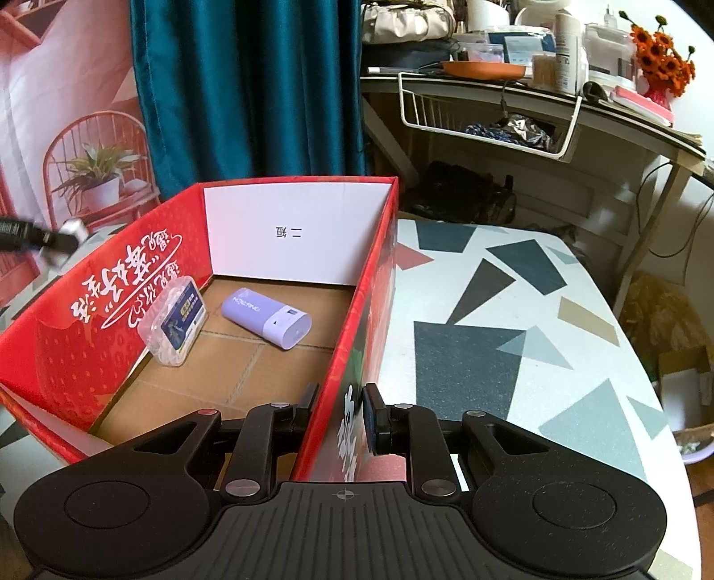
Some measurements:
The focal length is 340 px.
Does the blue label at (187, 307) have to shift right or left so it's in the horizontal middle of the photo?
Right.
Is the lilac power bank narrow enough for the fingers, given they open to 1 inch?
No.
Toward the lilac power bank at (284, 325), how far does the blue label at (187, 307) need to go in each camera direction: left/right, up/down, forward/back?
3.6 inches right, 0.6 inches down, 0.1 inches forward.
